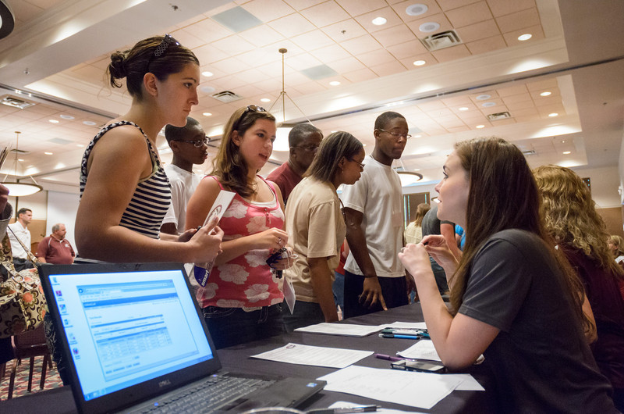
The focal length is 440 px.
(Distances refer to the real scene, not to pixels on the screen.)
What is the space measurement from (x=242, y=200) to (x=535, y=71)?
573cm

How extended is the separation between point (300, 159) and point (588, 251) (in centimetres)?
170

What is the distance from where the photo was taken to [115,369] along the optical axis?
2.36 feet

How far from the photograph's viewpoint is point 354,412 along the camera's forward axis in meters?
0.72

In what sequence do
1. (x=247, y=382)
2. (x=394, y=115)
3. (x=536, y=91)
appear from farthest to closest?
(x=536, y=91) > (x=394, y=115) > (x=247, y=382)

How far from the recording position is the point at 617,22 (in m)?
4.42

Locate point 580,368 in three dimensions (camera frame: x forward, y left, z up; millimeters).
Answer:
(986, -596, -357)

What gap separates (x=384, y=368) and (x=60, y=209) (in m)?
15.7

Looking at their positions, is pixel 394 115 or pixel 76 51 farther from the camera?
pixel 76 51

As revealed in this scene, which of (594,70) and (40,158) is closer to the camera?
(594,70)

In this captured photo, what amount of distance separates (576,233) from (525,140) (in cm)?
869

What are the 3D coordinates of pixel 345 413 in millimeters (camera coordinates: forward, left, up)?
(708, -53, -329)

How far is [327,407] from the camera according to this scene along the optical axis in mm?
744

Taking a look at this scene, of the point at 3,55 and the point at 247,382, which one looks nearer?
the point at 247,382

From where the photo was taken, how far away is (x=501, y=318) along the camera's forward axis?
982 mm

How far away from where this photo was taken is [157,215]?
116 centimetres

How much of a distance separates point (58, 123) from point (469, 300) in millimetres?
9035

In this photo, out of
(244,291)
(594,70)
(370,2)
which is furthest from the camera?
(594,70)

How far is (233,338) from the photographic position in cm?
137

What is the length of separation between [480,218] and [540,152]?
10984 millimetres

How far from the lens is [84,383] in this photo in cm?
66

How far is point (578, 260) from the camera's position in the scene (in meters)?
1.56

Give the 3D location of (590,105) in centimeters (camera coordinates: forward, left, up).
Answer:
(687, -429, 157)
